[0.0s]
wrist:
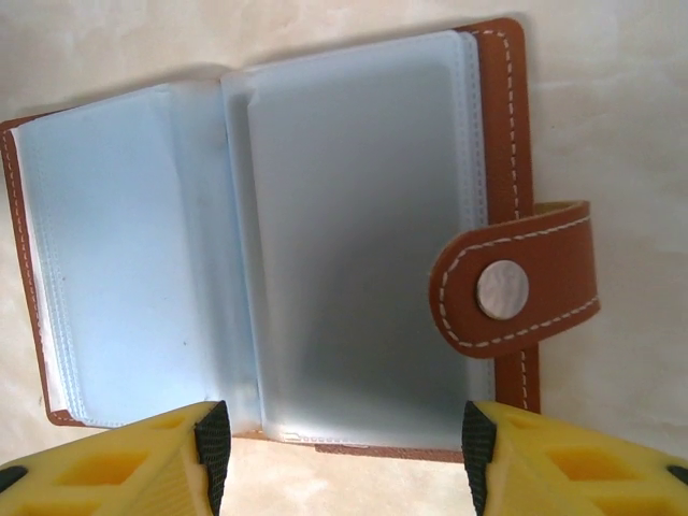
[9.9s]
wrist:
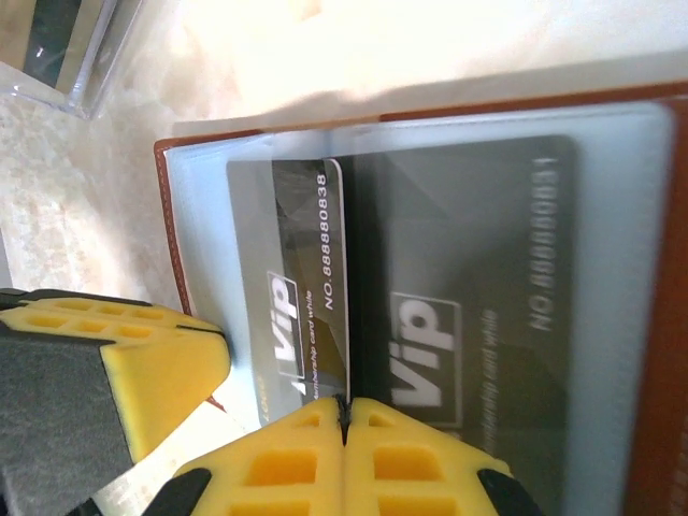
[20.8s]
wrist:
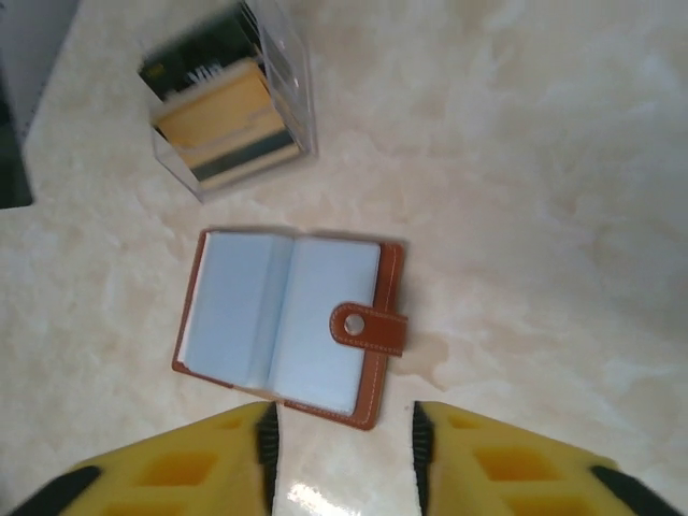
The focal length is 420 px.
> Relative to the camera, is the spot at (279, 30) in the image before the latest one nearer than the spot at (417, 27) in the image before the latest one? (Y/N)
N
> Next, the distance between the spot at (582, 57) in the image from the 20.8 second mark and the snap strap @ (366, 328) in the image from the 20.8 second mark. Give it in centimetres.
18.2
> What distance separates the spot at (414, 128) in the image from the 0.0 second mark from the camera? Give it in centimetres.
9.4
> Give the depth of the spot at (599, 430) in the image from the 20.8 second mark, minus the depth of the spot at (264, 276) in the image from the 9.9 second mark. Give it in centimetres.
6.8
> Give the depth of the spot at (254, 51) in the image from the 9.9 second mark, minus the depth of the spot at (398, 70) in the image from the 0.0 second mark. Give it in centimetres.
2.3
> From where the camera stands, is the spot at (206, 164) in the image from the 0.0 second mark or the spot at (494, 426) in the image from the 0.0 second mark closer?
spot at (494, 426) in the image from the 0.0 second mark
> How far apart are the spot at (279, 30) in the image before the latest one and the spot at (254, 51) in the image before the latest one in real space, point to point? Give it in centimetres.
1.2
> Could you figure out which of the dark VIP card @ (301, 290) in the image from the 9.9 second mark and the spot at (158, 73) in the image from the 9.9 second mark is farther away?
spot at (158, 73) in the image from the 9.9 second mark
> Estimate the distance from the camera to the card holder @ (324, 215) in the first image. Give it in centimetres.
10.3
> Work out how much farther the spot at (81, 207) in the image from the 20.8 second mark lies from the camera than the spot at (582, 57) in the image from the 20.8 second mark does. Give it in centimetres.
18.3
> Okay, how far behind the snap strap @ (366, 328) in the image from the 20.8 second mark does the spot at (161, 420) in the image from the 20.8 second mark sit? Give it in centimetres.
9.2
